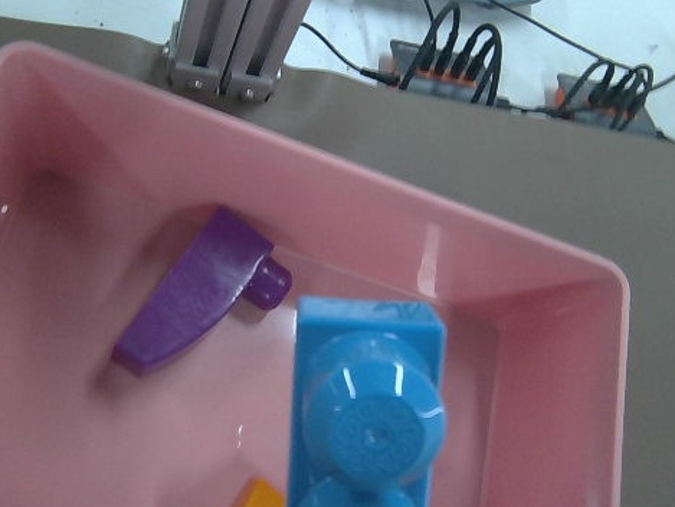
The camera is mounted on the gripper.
Q1. whats closer to the camera the surface at column 454, row 7 or the surface at column 560, row 355
A1. The surface at column 560, row 355

Q2. Looking at this photo, what's the depth of the surface at column 195, row 285?
A2. 34.4cm

Q3. depth of the surface at column 425, row 254
A3. 37.9cm

